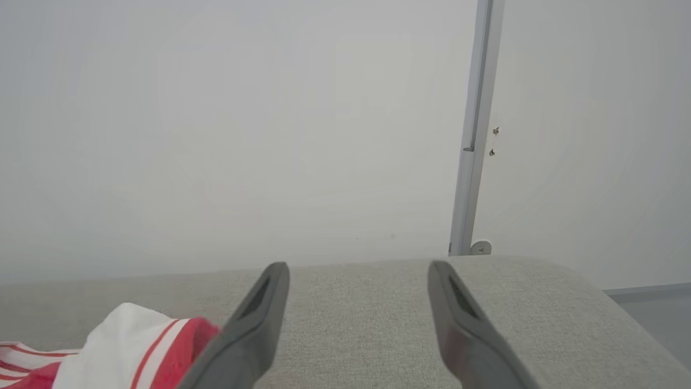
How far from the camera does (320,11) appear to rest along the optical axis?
474 millimetres

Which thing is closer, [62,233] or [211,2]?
[211,2]

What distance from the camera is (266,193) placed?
1.848 ft

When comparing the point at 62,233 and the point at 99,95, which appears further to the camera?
the point at 62,233

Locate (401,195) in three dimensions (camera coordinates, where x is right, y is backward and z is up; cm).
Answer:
(9.7, -58.6, -0.3)

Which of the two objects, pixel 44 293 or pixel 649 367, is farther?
pixel 44 293

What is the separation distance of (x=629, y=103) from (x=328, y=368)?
709 millimetres

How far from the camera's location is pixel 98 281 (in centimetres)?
43.0

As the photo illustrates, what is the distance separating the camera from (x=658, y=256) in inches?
30.35

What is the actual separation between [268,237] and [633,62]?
2.324 feet

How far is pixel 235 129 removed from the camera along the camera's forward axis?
0.521 meters

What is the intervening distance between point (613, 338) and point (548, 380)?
0.103 meters

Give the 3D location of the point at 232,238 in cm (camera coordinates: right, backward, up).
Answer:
(-19.2, -58.9, -7.7)

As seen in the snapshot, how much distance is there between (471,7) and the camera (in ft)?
1.597

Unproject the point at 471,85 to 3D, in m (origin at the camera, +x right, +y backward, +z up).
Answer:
(0.207, -0.570, 0.179)

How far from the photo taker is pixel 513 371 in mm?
65

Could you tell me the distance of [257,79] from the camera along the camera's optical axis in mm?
498

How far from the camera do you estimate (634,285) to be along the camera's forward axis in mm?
800

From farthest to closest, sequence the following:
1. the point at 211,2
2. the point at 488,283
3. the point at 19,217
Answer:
the point at 19,217 → the point at 211,2 → the point at 488,283

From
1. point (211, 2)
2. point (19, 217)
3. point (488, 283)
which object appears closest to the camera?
point (488, 283)

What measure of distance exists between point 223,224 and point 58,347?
0.288m

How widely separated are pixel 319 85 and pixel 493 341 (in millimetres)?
481

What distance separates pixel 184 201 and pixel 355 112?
30.7cm
